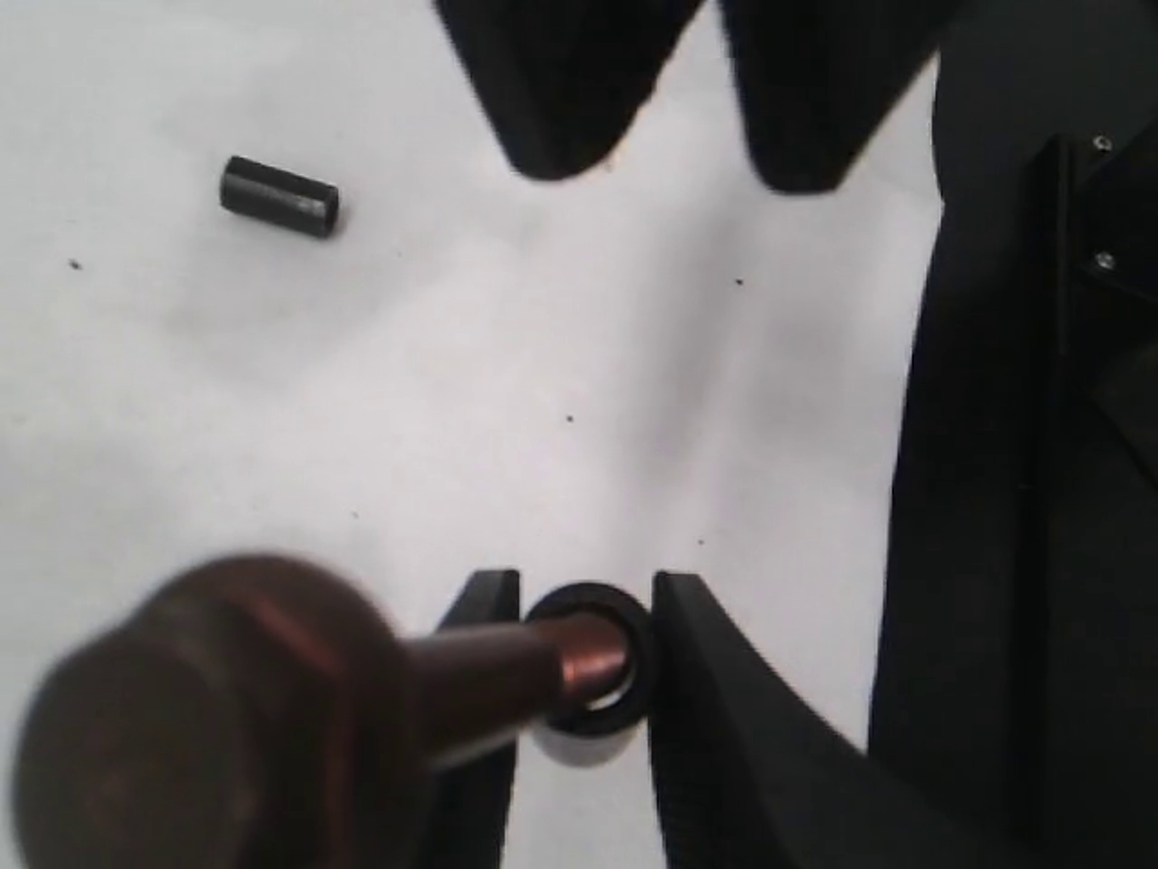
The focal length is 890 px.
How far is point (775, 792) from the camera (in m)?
0.07
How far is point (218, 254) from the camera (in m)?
0.28
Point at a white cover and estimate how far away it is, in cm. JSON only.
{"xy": [364, 401], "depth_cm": 26.7}
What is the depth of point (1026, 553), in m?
0.30
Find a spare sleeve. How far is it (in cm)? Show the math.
Location: (281, 192)
Edges: (272, 223), (288, 173)
Span in the image = √((288 - 272)² + (223 - 173)²) = 52 px
Real span ≈ 1.6 cm
Depth = focal length · real span / span in the image = 890 · 1.6 / 52 = 27.4 cm
